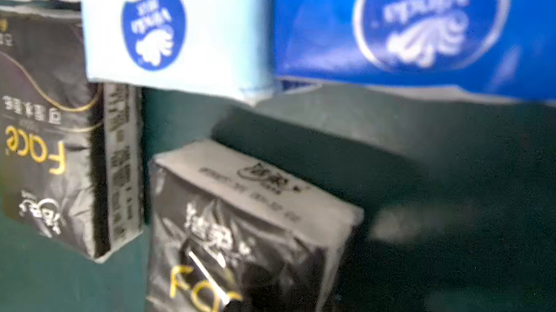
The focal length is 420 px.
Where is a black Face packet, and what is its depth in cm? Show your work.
Location: (66, 123)
Edges: (57, 10), (79, 251)
Size in the image = √((79 - 57)² + (251 - 10)²) = 242 px
True size ≈ 6.1 cm
Distance from the camera = focal length · true size / size in the image = 420 · 6.1 / 242 = 10.6 cm
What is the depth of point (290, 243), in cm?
8.7
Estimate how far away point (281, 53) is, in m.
0.069
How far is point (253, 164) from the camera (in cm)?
10.4
